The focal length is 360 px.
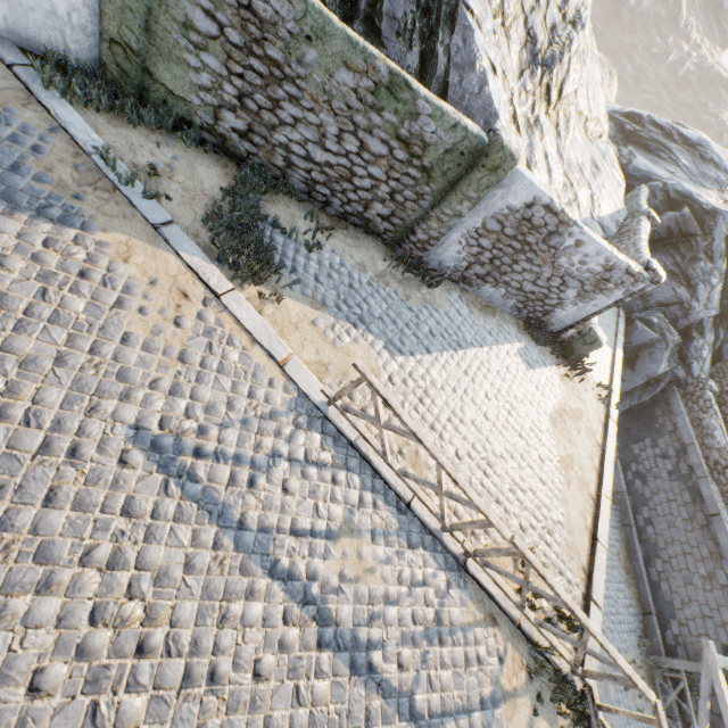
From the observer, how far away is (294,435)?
5516 millimetres

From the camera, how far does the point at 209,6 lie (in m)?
5.36

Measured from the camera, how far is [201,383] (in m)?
5.09

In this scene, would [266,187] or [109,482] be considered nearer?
[109,482]

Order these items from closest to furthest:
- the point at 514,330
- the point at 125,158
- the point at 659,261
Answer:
the point at 125,158, the point at 514,330, the point at 659,261

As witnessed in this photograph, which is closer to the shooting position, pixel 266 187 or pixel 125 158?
pixel 125 158

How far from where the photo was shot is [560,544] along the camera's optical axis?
7789mm

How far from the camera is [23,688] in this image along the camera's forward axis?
10.3 feet

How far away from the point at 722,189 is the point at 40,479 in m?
29.6

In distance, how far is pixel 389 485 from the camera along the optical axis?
600cm

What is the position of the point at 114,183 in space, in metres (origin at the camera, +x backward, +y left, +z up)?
(-5.61, 3.85, 2.78)

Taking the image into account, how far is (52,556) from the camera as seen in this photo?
3580 mm

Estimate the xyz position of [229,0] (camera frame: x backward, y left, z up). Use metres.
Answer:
(-5.30, 1.96, 5.30)

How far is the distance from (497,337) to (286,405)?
6696 mm

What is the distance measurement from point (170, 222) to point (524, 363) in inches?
358

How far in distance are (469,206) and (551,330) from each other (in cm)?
568

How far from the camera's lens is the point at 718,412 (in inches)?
610

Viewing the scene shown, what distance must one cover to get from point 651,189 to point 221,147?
20.6 metres

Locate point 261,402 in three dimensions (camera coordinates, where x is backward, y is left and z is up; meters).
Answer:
(-5.45, 1.54, -0.57)

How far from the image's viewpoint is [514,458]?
26.8 feet

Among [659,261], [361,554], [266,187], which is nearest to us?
[361,554]

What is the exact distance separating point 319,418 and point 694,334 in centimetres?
1911
